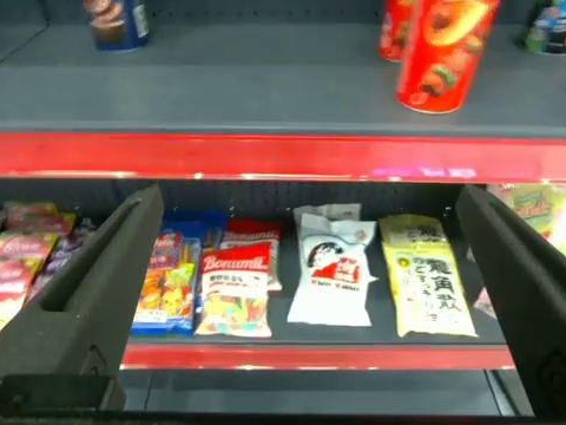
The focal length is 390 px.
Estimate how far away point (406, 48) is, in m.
0.347
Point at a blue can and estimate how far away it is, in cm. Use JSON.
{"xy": [118, 18], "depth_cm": 44.8}
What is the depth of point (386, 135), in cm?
33.8
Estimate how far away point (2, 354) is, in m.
0.067
